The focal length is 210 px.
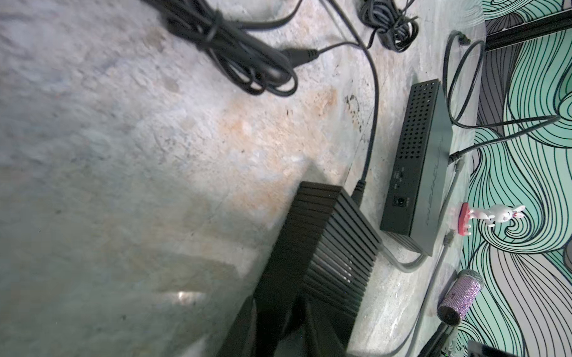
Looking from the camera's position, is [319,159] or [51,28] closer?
[51,28]

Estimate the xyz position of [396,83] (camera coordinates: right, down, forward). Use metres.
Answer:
(0.109, -0.087, 0.217)

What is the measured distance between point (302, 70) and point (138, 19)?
7.9cm

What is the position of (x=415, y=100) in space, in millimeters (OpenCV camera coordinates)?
(138, -78, 236)

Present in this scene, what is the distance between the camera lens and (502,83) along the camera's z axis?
643mm

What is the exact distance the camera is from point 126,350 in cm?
6.9

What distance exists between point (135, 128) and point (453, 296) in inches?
23.53

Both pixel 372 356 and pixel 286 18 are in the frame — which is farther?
pixel 372 356

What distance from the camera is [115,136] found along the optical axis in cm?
6.5

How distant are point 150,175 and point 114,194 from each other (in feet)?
0.038

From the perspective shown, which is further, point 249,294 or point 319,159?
point 319,159

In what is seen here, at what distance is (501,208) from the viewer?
50.3 centimetres

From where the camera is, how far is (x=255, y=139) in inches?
4.02

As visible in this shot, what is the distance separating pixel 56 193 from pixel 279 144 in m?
0.086

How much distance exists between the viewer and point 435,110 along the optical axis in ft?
0.735

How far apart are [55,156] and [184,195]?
0.037 m

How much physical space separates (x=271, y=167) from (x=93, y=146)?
0.070 meters

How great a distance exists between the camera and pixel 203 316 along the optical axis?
0.285 feet

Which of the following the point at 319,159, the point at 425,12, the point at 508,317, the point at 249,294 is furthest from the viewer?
the point at 508,317

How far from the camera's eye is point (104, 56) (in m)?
0.063

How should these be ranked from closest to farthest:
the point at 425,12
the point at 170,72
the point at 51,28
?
the point at 51,28, the point at 170,72, the point at 425,12

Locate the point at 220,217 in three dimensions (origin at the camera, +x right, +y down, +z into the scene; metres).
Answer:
(-0.029, 0.016, 0.091)

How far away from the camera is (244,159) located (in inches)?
3.87
